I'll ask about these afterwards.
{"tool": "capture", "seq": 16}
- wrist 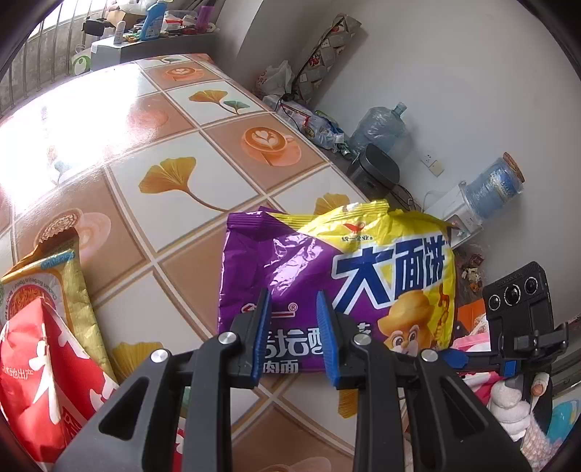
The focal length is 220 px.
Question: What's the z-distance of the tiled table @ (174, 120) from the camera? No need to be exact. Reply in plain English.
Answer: Its depth is about 17 centimeters.

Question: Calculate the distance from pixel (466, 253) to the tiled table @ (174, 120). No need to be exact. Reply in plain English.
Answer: They're about 182 centimeters apart.

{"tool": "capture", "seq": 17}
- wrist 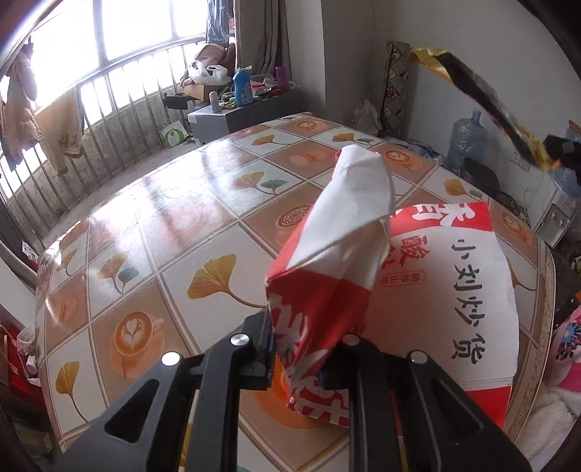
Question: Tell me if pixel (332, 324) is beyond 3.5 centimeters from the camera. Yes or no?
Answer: Yes

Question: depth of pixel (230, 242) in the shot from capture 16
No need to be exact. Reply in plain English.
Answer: 13 centimeters or so.

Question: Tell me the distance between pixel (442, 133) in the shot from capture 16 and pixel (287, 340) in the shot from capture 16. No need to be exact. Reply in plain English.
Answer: My estimate is 152 centimeters.

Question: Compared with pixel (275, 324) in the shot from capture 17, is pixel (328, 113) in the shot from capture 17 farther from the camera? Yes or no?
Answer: Yes

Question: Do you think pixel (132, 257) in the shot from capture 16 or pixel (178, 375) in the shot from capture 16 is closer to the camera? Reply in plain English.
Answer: Closer: pixel (178, 375) in the shot from capture 16

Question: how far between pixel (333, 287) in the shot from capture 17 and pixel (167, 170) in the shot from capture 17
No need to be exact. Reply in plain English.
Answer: That's roughly 38 centimeters.

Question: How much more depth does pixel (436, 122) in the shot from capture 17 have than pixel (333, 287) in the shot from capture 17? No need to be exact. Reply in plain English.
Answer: The gap is 105 centimeters.

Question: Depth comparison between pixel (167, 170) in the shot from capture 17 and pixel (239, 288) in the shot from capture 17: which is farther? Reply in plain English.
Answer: Pixel (167, 170) in the shot from capture 17, it's more distant.

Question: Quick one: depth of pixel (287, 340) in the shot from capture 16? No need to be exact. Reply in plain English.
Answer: Looks like 11 centimeters.

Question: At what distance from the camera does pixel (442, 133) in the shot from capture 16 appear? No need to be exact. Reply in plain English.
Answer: Approximately 103 centimeters.

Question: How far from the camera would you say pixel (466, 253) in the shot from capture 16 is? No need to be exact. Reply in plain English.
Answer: About 128 centimeters.

